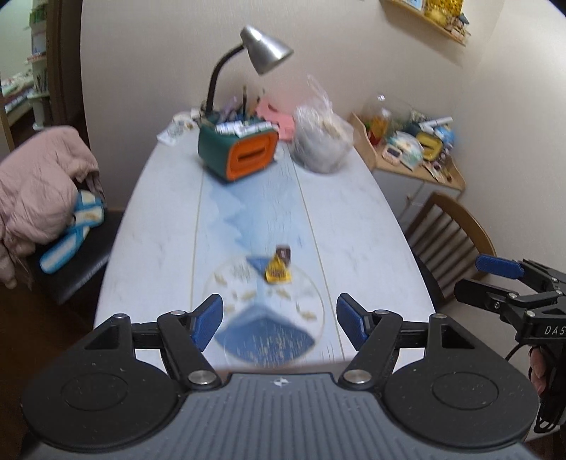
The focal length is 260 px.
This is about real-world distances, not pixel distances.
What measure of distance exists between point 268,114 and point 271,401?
112.7cm

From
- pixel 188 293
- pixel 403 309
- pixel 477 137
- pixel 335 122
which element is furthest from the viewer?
pixel 477 137

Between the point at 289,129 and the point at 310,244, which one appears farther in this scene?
the point at 289,129

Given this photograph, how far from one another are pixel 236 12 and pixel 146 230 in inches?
33.72

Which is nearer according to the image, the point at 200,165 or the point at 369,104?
the point at 200,165

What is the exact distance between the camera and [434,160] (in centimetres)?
114.2

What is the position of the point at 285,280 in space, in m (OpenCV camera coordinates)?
(0.011, 0.096, 0.566)

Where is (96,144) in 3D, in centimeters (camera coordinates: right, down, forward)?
(-91.5, -45.6, 103.2)

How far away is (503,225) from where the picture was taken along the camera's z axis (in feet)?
2.85

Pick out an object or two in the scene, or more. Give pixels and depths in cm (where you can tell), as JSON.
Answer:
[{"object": "yellow packet", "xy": [278, 274], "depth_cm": 55.5}, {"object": "clear plate", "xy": [226, 283]}, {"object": "table", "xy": [353, 219], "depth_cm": 75.6}]

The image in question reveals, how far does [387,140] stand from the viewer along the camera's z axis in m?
1.02

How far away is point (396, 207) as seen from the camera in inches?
45.33

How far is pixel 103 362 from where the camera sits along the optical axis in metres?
0.06

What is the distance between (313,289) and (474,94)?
1.34 m

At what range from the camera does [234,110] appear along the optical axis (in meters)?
0.69

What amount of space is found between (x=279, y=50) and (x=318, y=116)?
24.8 cm

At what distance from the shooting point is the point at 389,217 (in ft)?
2.65

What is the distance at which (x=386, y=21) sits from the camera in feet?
2.53
